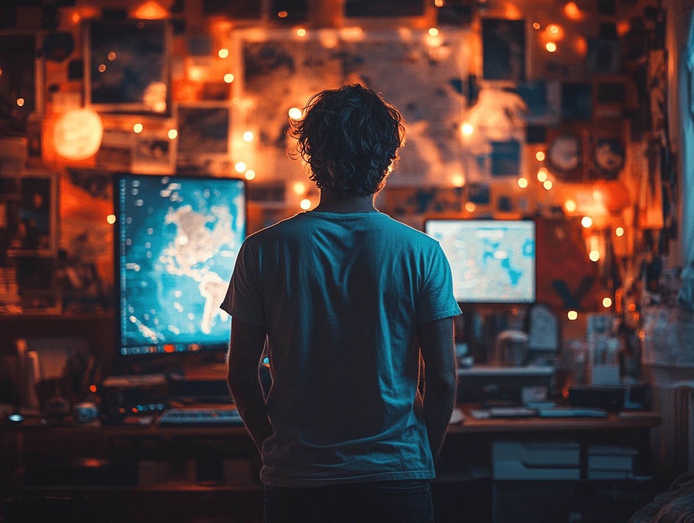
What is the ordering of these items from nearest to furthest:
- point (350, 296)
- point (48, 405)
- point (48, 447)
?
1. point (350, 296)
2. point (48, 405)
3. point (48, 447)

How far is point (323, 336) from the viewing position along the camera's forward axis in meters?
1.05

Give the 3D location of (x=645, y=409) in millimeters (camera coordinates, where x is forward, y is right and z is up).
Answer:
(2166, 1155, -571)

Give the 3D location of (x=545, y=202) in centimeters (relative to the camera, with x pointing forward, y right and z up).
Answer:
(263, 93, 28)

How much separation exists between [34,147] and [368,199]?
2.04 meters

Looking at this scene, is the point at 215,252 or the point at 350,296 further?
the point at 215,252

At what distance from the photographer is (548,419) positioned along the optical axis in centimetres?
204

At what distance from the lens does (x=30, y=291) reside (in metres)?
2.49

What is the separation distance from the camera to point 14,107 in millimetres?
2512

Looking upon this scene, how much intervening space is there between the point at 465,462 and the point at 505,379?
367 mm

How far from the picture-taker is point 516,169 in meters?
2.62

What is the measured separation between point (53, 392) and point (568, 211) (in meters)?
2.36

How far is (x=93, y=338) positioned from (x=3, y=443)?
1.70 ft

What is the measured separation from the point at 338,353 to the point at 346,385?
0.20 feet

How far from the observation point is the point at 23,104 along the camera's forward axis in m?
2.51

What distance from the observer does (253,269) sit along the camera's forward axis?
1.08 m

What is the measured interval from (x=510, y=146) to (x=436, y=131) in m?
0.35

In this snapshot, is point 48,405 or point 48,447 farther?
point 48,447

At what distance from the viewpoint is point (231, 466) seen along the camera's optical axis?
2.06 meters

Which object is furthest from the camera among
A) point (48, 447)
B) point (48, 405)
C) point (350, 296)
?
point (48, 447)

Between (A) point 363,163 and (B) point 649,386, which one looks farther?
(B) point 649,386

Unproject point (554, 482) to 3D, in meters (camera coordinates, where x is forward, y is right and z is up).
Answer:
(2.07, 0.76, -0.81)

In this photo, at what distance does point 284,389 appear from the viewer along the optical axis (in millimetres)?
1067
